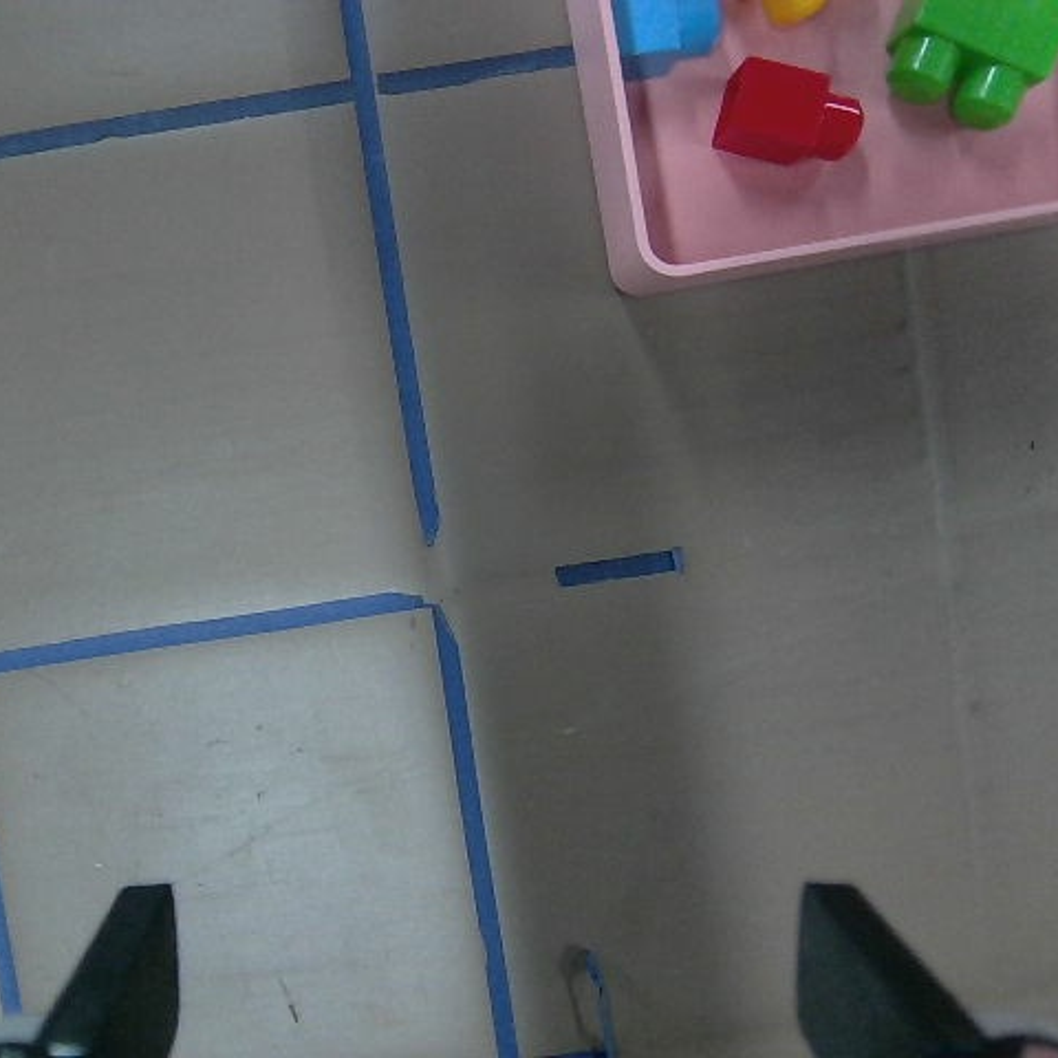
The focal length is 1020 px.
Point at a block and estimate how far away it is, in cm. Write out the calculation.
Location: (785, 115)
Opposite edges: (724, 100), (859, 132)
Size in pixels = √((859 − 724)² + (132 − 100)²) = 139 px
Real size ≈ 6.0 cm
Distance = focal length × real size / size in pixels = 1020 × 6.0 / 139 = 44.0 cm
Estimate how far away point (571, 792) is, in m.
0.493
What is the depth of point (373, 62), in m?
0.471
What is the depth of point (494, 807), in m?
0.494
